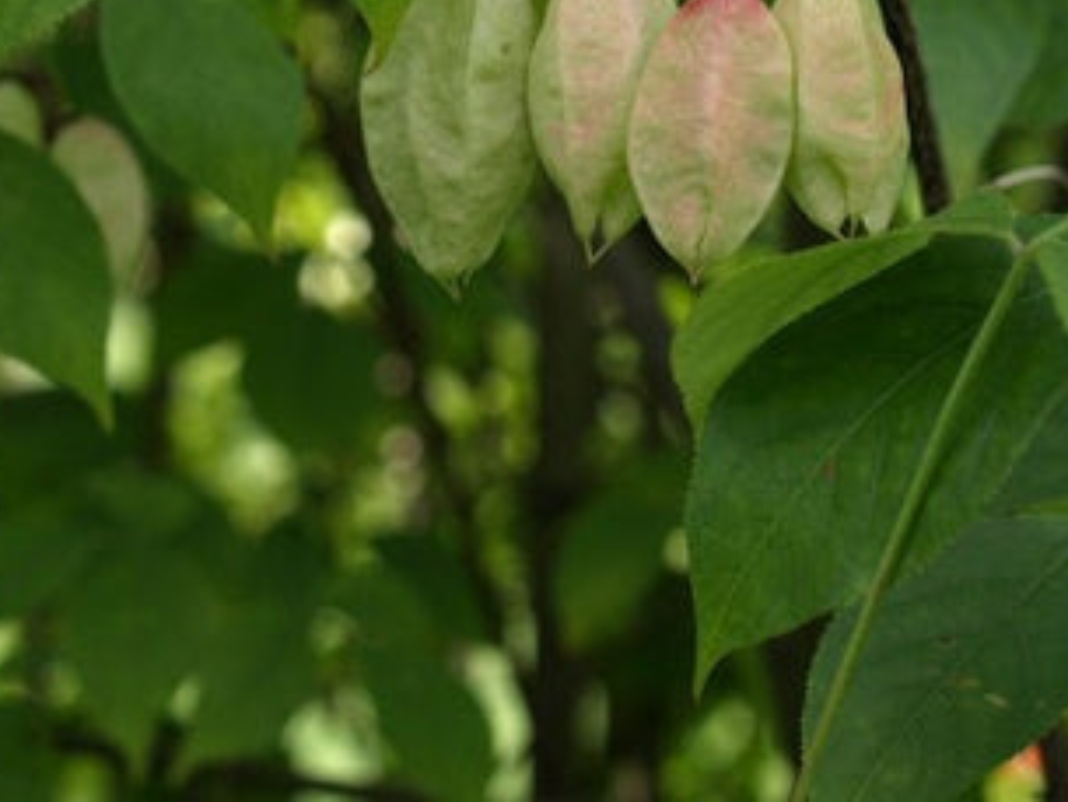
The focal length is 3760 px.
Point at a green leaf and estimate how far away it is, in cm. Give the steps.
Position in the image: (856, 443)
Opposite edges: (698, 600), (999, 274)
Size in the image = √((999 - 698)² + (600 - 274)²) = 444 px
Real size ≈ 5.4 cm
Depth = focal length · real size / size in the image = 3760 · 5.4 / 444 = 45.7 cm
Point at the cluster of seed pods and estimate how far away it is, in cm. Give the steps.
Position in the image: (628, 68)
Opposite edges: (397, 40), (901, 96)
Size in the image = √((901 - 397)² + (96 - 40)²) = 507 px
Real size ≈ 6.7 cm
Depth = focal length · real size / size in the image = 3760 · 6.7 / 507 = 49.7 cm
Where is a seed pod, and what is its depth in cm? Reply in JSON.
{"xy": [456, 106], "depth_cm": 50.1}
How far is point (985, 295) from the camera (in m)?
0.465
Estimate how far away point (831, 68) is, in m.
0.489
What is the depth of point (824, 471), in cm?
45.8
